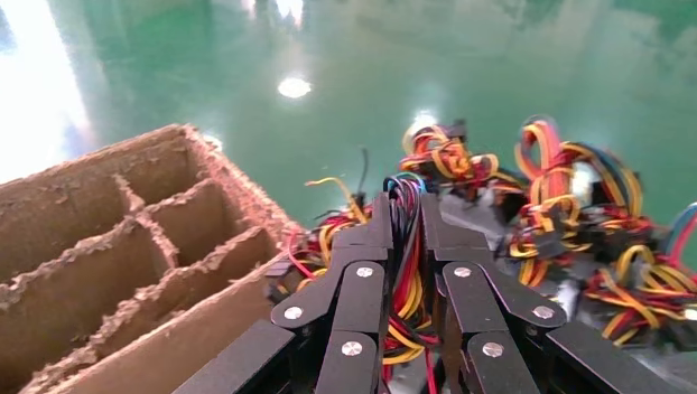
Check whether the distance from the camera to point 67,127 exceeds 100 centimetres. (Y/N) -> Y.
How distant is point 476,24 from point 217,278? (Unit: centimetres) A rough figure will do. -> 369
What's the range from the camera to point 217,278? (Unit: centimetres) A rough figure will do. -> 50
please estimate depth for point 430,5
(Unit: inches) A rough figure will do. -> 156
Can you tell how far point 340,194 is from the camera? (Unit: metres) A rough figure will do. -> 2.16
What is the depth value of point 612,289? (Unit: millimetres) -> 338
